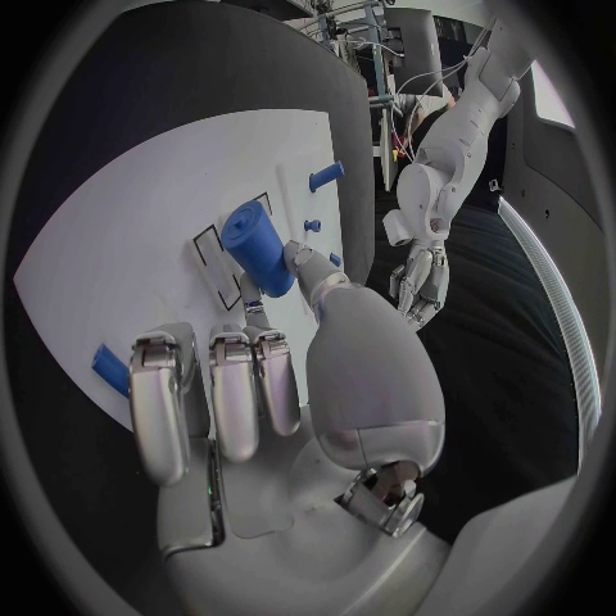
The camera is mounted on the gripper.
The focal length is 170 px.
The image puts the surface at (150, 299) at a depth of 8.9 cm.
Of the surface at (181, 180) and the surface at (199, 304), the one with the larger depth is the surface at (199, 304).
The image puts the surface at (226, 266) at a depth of 13.8 cm.
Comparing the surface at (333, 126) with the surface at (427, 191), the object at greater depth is the surface at (333, 126).
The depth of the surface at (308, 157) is 20.3 cm.
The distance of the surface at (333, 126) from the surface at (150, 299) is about 34.4 cm.
